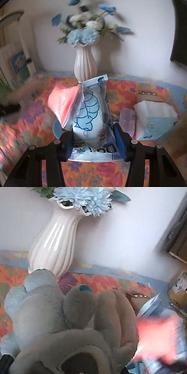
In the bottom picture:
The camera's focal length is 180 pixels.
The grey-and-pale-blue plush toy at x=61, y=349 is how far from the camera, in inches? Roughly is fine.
Approximately 3 in.
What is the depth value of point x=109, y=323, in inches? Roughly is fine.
Approximately 4 in.
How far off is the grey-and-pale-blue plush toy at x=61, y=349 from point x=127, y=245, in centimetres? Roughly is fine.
Approximately 53 cm.
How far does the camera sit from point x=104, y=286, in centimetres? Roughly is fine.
Approximately 46 cm.
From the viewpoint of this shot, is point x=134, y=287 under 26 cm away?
No.
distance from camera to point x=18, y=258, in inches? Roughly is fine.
Approximately 15 in.
